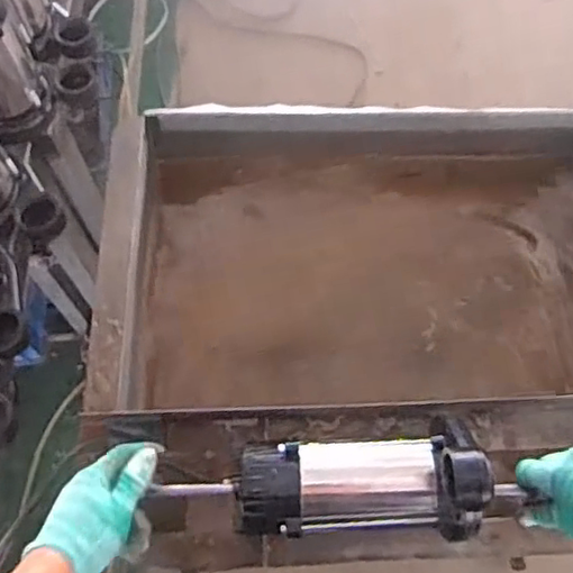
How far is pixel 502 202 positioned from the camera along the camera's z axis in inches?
39.07

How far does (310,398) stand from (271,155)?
0.365 metres

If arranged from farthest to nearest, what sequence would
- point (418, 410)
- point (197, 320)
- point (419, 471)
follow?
1. point (197, 320)
2. point (418, 410)
3. point (419, 471)

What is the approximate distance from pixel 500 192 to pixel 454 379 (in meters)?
0.288

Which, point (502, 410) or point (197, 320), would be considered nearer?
point (502, 410)

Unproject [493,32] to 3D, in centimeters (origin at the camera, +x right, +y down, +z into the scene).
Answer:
(66.2, -81.6, 207.2)

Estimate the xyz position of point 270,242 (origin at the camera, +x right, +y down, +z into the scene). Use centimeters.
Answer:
(-2.3, -6.9, 99.5)

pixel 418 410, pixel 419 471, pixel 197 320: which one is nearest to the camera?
pixel 419 471

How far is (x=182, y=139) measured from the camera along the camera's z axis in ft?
3.123

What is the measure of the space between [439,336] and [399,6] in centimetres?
141.0

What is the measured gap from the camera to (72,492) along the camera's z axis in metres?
0.607

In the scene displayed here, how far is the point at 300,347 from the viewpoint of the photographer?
3.275 ft

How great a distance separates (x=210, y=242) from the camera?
0.968m

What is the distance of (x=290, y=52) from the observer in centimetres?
202.8

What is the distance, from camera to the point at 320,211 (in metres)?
1.015

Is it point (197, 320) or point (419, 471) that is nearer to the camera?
point (419, 471)

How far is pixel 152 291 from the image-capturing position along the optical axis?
3.047 ft

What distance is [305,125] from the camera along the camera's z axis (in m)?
0.958

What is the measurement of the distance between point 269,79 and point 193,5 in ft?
1.237

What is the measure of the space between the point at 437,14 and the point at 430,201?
129.5cm

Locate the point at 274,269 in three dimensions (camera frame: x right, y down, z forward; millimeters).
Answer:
(-17, -28, 997)

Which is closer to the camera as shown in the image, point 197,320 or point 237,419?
point 237,419

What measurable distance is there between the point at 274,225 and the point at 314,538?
1.513ft
